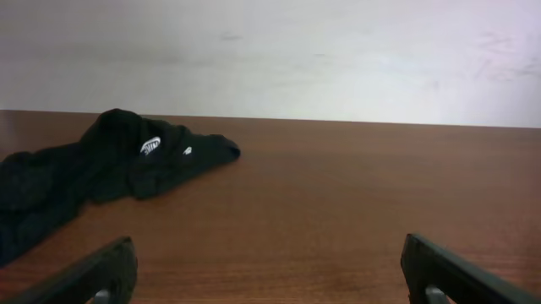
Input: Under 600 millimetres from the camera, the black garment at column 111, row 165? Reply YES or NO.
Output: YES
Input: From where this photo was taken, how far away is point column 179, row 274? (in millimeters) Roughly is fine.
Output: 272 millimetres
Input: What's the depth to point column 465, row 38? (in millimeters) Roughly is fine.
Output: 557 millimetres
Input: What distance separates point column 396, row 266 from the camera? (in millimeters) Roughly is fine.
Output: 294 millimetres
